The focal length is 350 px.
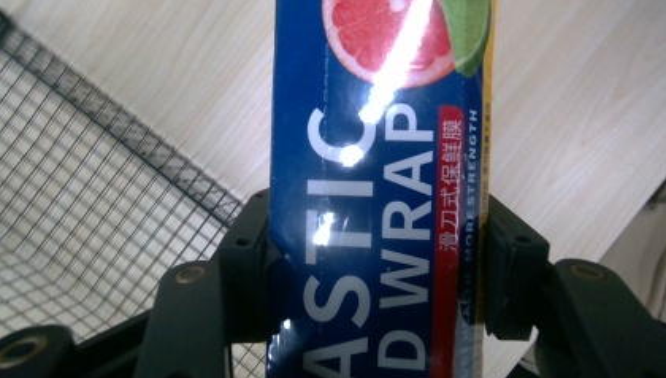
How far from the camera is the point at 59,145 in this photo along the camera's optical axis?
26.8 centimetres

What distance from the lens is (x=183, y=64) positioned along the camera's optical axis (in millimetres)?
266

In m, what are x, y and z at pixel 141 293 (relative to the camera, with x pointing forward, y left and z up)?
(0.274, 0.153, -0.083)

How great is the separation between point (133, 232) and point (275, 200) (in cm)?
24.6

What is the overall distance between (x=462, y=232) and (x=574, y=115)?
26.4 centimetres

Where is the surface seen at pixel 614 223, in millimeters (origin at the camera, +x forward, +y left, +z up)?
(272, -225, -27)

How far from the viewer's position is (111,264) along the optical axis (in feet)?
0.893

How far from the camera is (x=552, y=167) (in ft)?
0.885

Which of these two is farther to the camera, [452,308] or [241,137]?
[241,137]

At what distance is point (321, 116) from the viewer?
2.82 inches

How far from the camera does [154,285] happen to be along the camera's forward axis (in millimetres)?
274

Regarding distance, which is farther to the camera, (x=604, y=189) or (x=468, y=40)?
(x=604, y=189)

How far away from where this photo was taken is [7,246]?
270 millimetres

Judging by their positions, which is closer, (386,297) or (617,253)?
(386,297)

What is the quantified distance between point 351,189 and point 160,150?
0.243 meters

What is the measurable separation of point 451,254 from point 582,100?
0.897 ft

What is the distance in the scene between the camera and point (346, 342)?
72 mm

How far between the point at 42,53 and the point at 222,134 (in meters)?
0.150

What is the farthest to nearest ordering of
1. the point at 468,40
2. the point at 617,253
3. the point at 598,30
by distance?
1. the point at 617,253
2. the point at 598,30
3. the point at 468,40

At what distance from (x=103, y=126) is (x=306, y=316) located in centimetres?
27.1

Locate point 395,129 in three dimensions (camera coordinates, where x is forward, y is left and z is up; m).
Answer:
(0.071, -0.013, 0.012)

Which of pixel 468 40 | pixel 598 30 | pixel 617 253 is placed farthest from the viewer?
pixel 617 253

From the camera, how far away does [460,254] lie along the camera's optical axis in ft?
0.233
